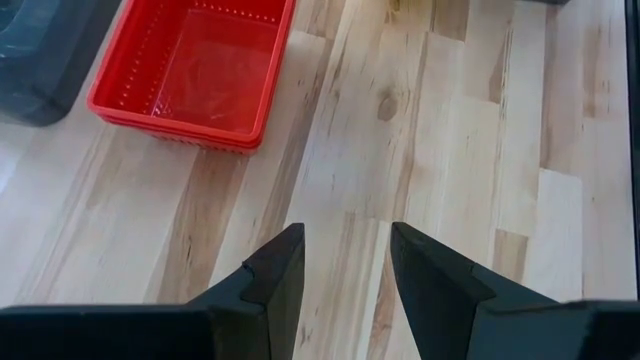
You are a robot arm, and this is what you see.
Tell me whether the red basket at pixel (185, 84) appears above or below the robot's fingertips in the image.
In the image, the red basket at pixel (185, 84) is above the robot's fingertips.
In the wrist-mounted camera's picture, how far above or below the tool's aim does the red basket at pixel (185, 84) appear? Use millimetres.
Go 40 mm up.
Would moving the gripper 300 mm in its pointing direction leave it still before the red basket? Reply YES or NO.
NO.
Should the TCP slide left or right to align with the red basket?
Left, I think.
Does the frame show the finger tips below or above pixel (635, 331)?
The finger tips appear above pixel (635, 331) in the frame.
